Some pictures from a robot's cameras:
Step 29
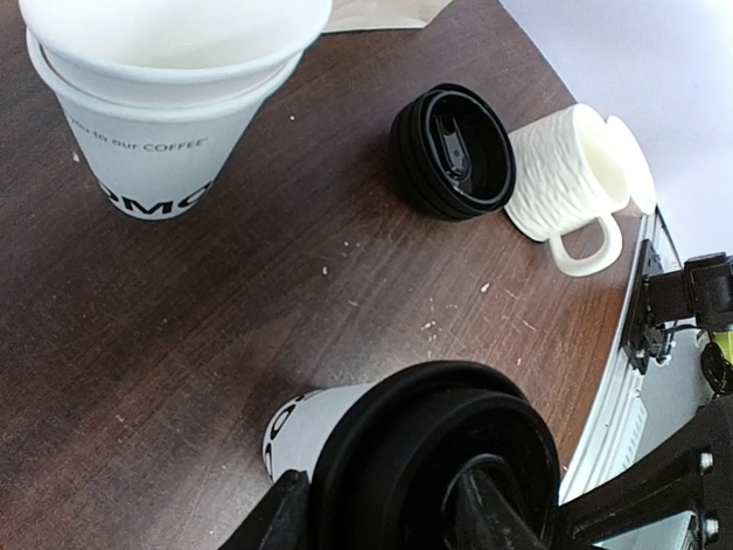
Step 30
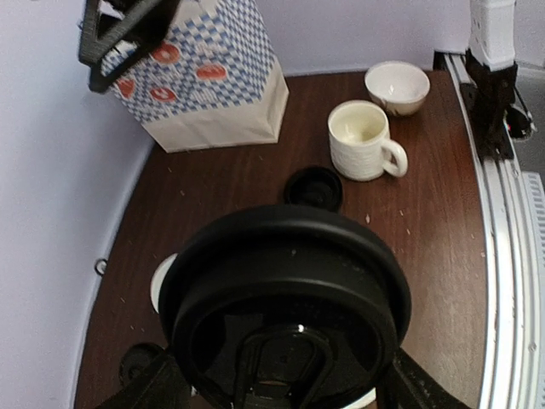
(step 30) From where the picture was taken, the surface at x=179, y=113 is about 50.7 cm away.
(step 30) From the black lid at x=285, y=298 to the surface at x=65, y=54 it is 67.3 cm.
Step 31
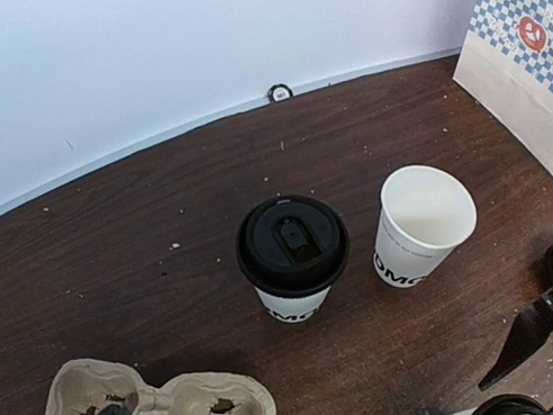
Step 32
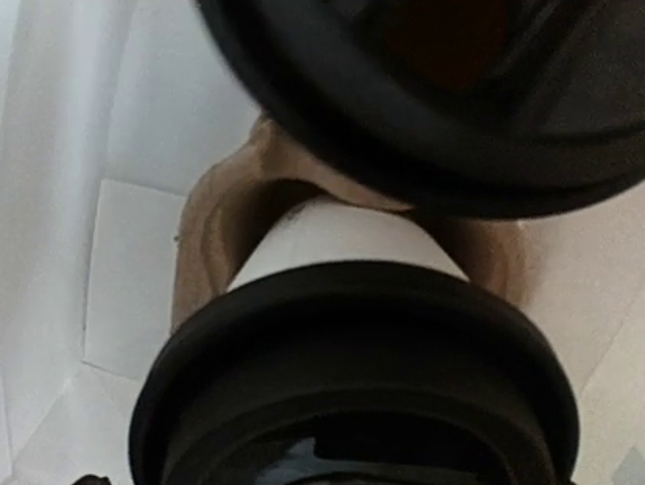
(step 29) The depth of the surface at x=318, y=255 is 21.7 cm.
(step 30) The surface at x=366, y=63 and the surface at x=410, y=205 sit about 41.5 cm from each other.
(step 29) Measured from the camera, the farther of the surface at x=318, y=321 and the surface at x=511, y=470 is the surface at x=318, y=321.
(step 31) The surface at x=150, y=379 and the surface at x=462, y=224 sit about 33.2 cm from each other.
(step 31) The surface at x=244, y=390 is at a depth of 29.0 cm.
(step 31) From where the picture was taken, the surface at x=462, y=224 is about 31.2 cm away.
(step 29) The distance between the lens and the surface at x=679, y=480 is 9.1 cm.
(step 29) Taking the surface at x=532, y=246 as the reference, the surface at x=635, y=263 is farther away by 12.1 cm.
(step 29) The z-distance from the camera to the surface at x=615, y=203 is 25.3 cm.
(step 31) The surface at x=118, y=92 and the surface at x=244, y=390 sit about 40.3 cm from each other.
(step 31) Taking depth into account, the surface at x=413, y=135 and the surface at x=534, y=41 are 23.4 cm apart.
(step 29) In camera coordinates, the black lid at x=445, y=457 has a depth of 8.7 cm.
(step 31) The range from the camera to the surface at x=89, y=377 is 29.7 cm.
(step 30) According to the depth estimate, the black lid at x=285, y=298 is 7.1 cm from the camera.
